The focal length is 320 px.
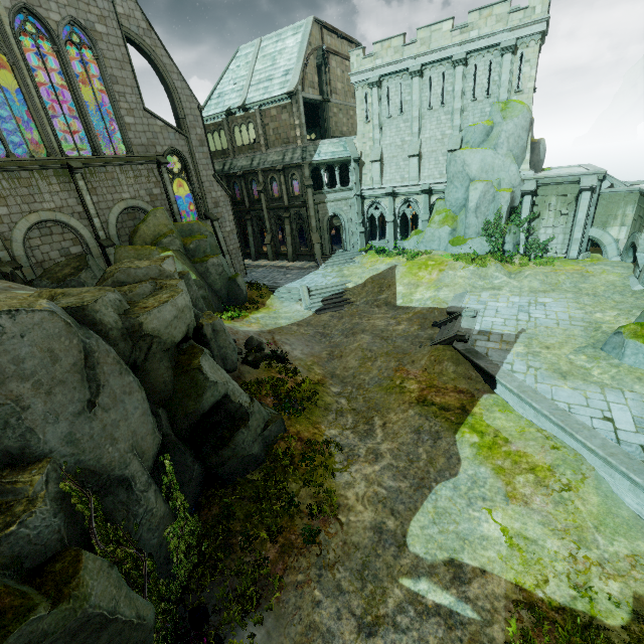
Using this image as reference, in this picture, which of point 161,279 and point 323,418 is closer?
point 161,279

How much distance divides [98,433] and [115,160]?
19860mm

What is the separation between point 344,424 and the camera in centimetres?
1403

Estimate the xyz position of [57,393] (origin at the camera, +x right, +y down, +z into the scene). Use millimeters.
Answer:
(-5326, 1451, 6492)

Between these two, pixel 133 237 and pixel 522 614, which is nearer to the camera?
pixel 522 614

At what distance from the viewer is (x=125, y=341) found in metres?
8.40

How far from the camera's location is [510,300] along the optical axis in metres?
19.8

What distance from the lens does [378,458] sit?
11930 millimetres

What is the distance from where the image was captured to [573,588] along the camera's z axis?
7.59m

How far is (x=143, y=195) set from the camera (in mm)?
22219

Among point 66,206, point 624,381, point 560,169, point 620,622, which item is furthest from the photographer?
point 560,169

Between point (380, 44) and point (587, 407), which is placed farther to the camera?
point (380, 44)

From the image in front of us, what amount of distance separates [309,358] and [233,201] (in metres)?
23.9

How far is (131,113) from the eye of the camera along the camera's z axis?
2114 centimetres

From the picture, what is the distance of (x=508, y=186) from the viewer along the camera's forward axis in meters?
23.9

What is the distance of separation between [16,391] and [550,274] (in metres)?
26.9

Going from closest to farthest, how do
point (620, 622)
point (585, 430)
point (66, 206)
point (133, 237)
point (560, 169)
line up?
point (620, 622) < point (585, 430) < point (66, 206) < point (133, 237) < point (560, 169)

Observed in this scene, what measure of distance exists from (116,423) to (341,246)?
28.3 m

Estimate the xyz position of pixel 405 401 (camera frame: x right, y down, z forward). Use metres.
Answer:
(3.67, 3.54, 14.23)

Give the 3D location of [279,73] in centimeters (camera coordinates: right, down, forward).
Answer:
(-386, -2238, 2905)

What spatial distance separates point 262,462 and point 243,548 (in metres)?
2.71

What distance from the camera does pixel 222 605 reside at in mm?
8102

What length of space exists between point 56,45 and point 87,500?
23.8 m
